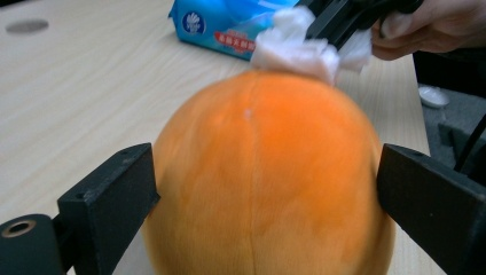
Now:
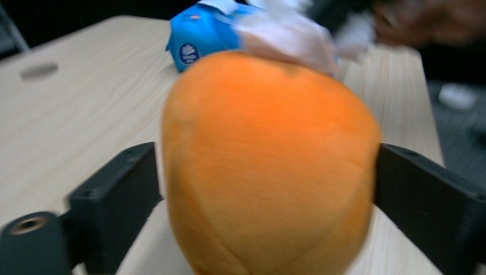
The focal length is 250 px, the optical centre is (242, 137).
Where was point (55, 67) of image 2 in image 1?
[45, 24]
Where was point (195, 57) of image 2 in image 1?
[199, 27]
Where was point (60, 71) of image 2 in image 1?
[50, 29]
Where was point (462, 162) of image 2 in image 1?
[432, 153]
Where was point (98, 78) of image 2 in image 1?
[94, 40]
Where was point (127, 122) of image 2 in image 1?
[129, 86]
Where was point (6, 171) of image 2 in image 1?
[3, 127]
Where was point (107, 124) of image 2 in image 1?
[108, 87]
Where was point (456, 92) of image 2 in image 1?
[434, 88]
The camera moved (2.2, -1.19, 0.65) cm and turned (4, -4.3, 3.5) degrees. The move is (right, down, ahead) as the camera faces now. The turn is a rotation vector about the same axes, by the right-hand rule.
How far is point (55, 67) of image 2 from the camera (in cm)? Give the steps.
In image 1: (45, 24)
Lens distortion: small
Without the rotation = (45, 24) rotated by (-4, 4.3, -3.5) degrees = (73, 60)
Shift in x = 73 − 55 = 18 px
Pixels from centre = 73 − 242 = -169 px
Depth = (focal length × move right − pixels from centre × move ahead) ÷ shift = (250 × 2.2 − (-169) × 0.65) ÷ 18 = (550 − (-109.85)) ÷ 18 = 659.85 ÷ 18 = 36.7 cm
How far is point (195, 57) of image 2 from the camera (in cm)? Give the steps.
In image 1: (199, 27)
Lens distortion: small
Without the rotation = (199, 27) rotated by (-4, 4.3, -3.5) degrees = (213, 50)
Shift in x = 213 − 195 = 18 px
Pixels from centre = 213 − 242 = -29 px
Depth = (focal length × move right − pixels from centre × move ahead) ÷ shift = (250 × 2.2 − (-29) × 0.65) ÷ 18 = (550 − (-18.85)) ÷ 18 = 568.85 ÷ 18 = 31.6 cm
